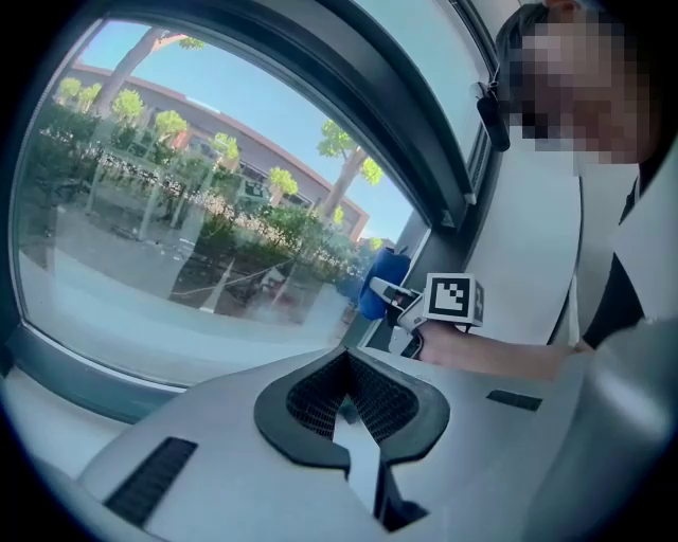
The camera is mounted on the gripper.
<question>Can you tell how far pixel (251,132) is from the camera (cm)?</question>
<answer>17.6 cm from the camera.</answer>
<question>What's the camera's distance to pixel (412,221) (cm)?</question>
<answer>Maybe 40.6 cm.</answer>
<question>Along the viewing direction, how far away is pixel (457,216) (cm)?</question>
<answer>The camera is 32.3 cm from pixel (457,216).</answer>
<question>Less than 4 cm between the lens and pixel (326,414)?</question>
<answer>No.</answer>
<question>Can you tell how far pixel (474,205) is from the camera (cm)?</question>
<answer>Close to 32.9 cm.</answer>
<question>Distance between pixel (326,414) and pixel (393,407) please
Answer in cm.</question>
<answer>Approximately 4.3 cm.</answer>
